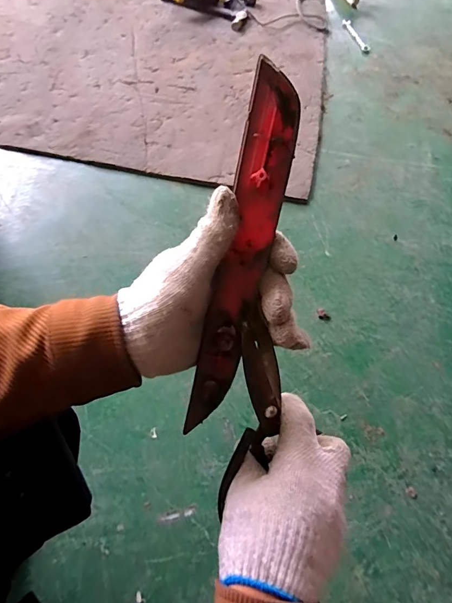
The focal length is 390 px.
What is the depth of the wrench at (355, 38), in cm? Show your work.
Opposite edges: (343, 19), (369, 53)
Real size across the line of sight ≈ 15.5 cm
Apparent size = √((369 − 343)² + (53 − 19)²) = 43 px
Distance = focal length × real size ÷ apparent size = 390 × 15.5 ÷ 43 = 140.6 cm
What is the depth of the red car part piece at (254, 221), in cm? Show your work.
Opposite edges: (269, 58), (192, 430)
Real size across the line of sight ≈ 29.7 cm
Apparent size = √((269 − 192)² + (430 − 58)²) = 380 px
Distance = focal length × real size ÷ apparent size = 390 × 29.7 ÷ 380 = 30.5 cm
